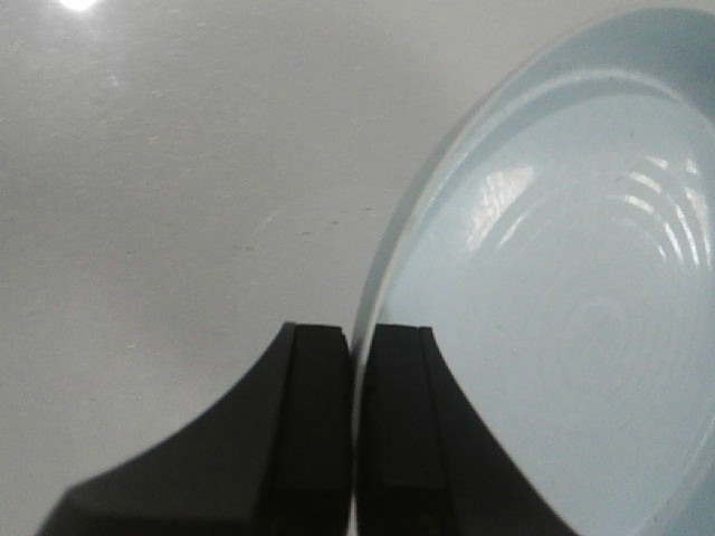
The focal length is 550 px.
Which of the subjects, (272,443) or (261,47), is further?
(261,47)

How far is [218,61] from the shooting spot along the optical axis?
0.812 feet

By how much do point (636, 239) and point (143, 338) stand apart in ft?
0.627

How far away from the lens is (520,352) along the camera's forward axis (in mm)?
154

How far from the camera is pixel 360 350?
10.8 centimetres

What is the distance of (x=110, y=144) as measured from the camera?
9.14 inches

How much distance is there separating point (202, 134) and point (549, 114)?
0.156 m

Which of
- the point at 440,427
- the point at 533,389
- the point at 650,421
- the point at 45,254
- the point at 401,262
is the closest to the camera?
the point at 440,427

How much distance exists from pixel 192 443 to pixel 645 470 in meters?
0.167

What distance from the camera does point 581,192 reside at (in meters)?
0.152

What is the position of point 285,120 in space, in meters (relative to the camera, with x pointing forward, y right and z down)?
(0.256, -0.034, -0.058)

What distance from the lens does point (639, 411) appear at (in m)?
0.177

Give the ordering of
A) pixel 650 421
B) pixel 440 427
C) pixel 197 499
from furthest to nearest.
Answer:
pixel 650 421, pixel 440 427, pixel 197 499

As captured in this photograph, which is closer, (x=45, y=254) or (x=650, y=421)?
(x=650, y=421)

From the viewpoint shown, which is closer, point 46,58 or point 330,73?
point 46,58

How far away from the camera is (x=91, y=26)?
0.231 m

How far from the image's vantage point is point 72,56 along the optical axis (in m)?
0.229

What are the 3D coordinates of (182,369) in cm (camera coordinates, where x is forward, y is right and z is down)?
(23.7, -7.6, 5.4)

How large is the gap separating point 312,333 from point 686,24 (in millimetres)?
124

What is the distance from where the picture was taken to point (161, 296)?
9.29 inches

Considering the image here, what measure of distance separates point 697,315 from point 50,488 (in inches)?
9.75

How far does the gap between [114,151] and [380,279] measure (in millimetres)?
153

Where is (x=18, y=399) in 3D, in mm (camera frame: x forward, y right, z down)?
(218, -134, 62)
